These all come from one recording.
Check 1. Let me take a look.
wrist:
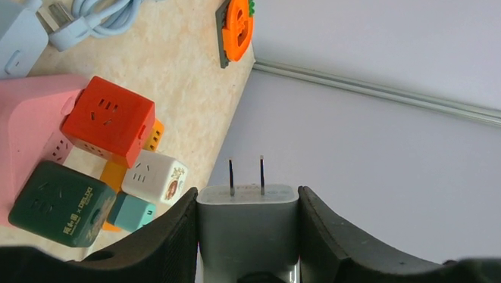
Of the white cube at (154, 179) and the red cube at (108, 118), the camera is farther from the white cube.
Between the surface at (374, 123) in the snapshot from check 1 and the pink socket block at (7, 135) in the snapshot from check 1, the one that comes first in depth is the pink socket block at (7, 135) in the snapshot from check 1.
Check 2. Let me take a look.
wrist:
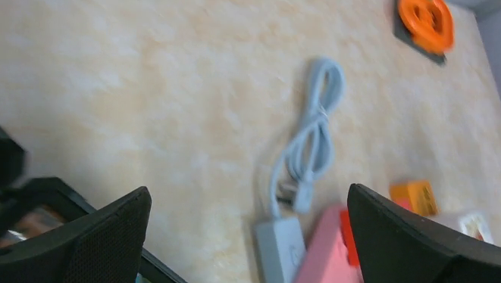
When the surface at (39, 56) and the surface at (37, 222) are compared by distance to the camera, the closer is the surface at (37, 222).
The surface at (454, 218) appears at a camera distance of 37.5 centimeters.
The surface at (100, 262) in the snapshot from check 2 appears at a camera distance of 9.4 centimeters.
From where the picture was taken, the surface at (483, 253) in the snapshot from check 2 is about 7.3 centimeters away.
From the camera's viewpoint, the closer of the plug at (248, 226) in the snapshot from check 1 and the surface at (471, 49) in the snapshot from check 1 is the plug at (248, 226) in the snapshot from check 1.
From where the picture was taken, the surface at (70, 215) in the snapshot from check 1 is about 25.7 centimeters away.
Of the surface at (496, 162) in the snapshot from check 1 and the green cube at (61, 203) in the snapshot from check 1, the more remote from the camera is the surface at (496, 162) in the snapshot from check 1.
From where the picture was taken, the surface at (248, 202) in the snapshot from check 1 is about 12.3 centimeters away.
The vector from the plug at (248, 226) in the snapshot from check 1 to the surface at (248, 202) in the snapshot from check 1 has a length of 0.9 centimeters.
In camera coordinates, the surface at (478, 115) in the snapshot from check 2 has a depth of 63.5 centimeters.
